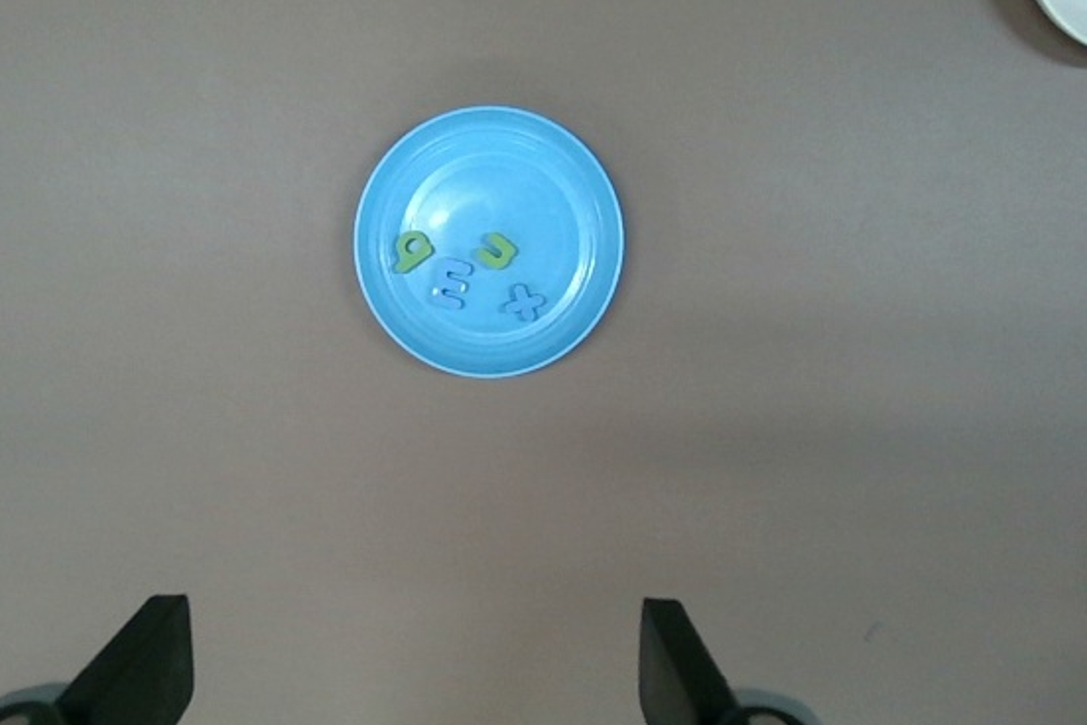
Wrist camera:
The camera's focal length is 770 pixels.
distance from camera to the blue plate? 22.9 inches
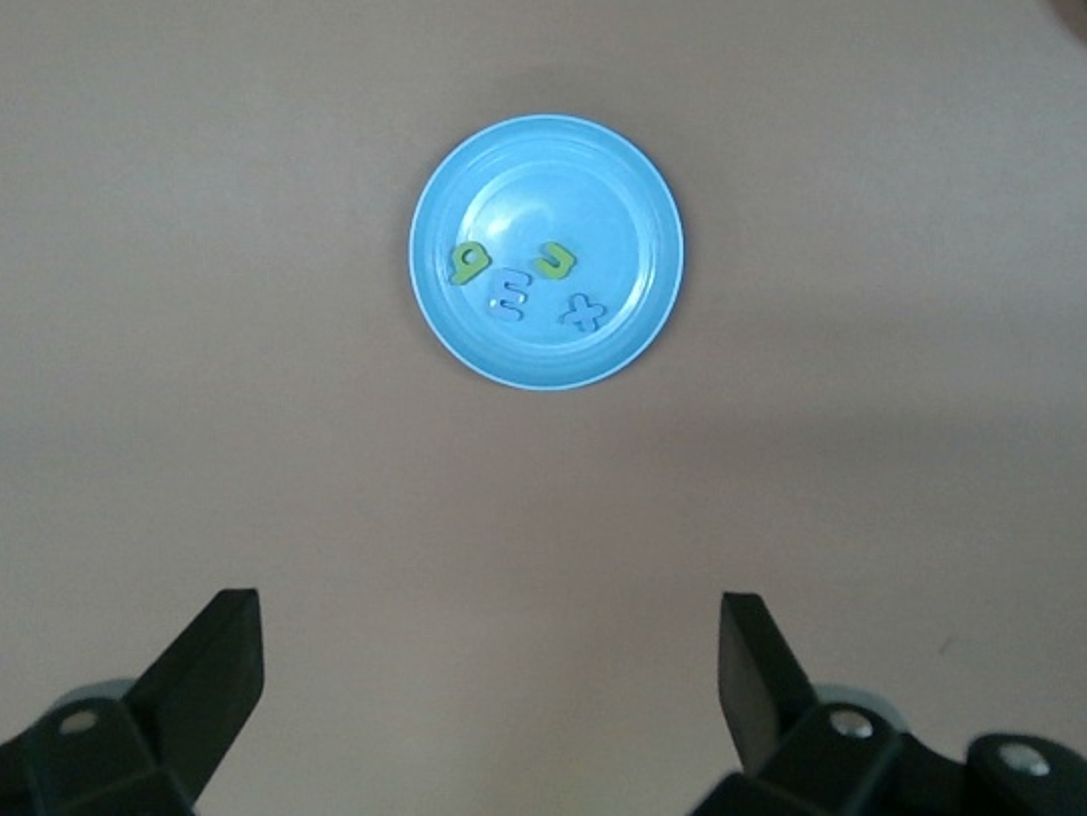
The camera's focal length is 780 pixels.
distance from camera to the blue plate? 23.0 inches
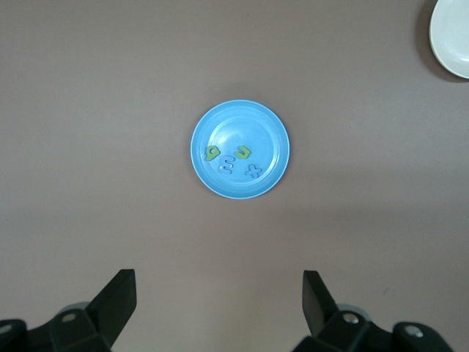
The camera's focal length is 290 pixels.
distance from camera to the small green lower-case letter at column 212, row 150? 23.2 inches
